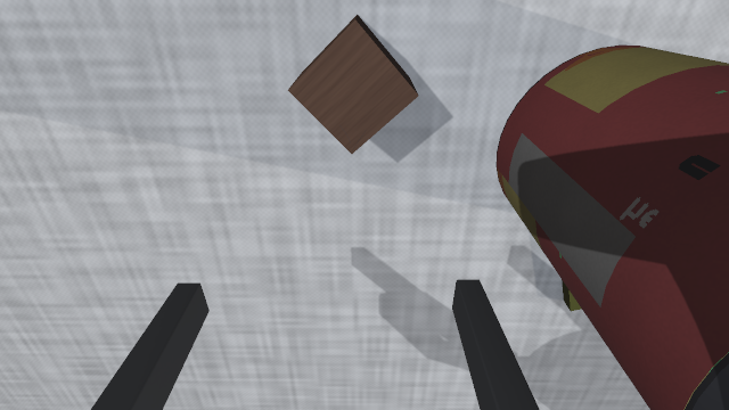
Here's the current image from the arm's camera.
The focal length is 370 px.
<question>What's the depth to point 677,44? Reply in plain English.</question>
<answer>12.9 centimeters or so.</answer>
<question>How far into the scene is the cube at 354,85, counting from the camera? Reply in plain English.</question>
<answer>I'd estimate 11.0 centimeters.</answer>
<question>Depth estimate for point 254,16, please. Reply in plain English.</question>
<answer>It's roughly 12.5 centimeters from the lens.</answer>
<question>Let me know the depth of the can at 635,208. Reply in plain English.</question>
<answer>Somewhere near 7.5 centimeters.</answer>
<question>What's the z-distance of point 322,336 from the camera? Reply in plain English.</question>
<answer>Point 322,336 sits about 20.5 centimeters away.</answer>
<question>Report the depth value at point 145,311. Reply in plain English.</question>
<answer>Around 19.6 centimeters.</answer>
<question>Check whether the distance from the camera to point 376,383 exceeds 56 centimeters. Yes or no?</question>
<answer>No</answer>
<question>Find which of point 122,177 and point 713,84 lies farther from the camera. Reply in plain English.</question>
<answer>My answer is point 122,177.</answer>
